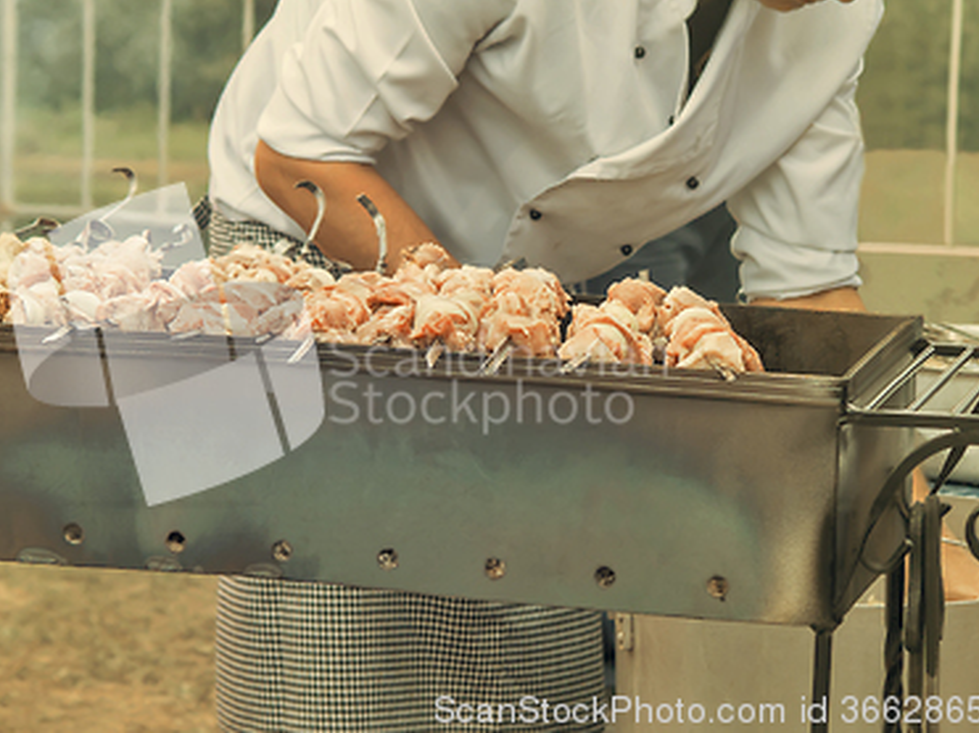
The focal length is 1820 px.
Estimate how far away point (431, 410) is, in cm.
206.6
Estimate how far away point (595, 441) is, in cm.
204.0
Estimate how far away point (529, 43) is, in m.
2.798
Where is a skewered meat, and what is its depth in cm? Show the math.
Location: (708, 344)
Edge pixels: (668, 328), (763, 367)
Apparent span = √((763 − 668)² + (367 − 328)²) = 103 px
Physical span ≈ 12.0 cm
Distance from the camera = focal length × physical span ÷ apparent span = 1820 × 12.0 ÷ 103 = 212.0 cm
